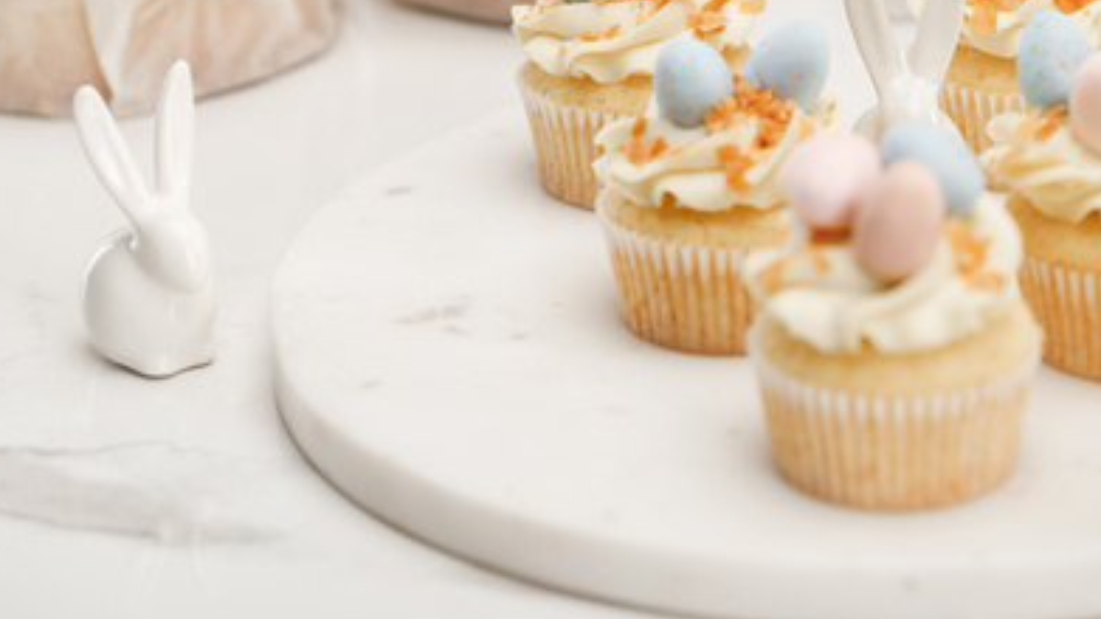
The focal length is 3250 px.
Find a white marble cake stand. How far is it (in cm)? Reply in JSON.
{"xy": [680, 468], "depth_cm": 78.9}
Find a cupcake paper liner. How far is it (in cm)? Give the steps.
Position in the image: (894, 440)
Endpoints: (770, 434), (1020, 443)
Size in the image = √((1020 − 770)² + (443 − 434)²) = 250 px
Real size ≈ 5.9 cm
Distance from the camera = focal length × real size / size in the image = 3250 × 5.9 / 250 = 76.7 cm
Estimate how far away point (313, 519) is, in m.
0.787
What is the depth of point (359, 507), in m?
0.793
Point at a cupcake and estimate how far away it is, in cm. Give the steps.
Position in the image: (894, 324)
Endpoints: (888, 133), (899, 507)
Size in the image = √((899 − 888)² + (507 − 133)²) = 374 px
Real size ≈ 8.9 cm
Distance from the camera = focal length × real size / size in the image = 3250 × 8.9 / 374 = 77.3 cm
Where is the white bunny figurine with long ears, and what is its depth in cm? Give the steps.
Position in the image: (156, 243)
Endpoints: (156, 375), (167, 71)
Size in the image = √((167 − 156)² + (375 − 71)²) = 304 px
Real size ≈ 8.0 cm
Distance from the camera = focal length × real size / size in the image = 3250 × 8.0 / 304 = 85.5 cm
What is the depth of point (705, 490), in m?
0.777
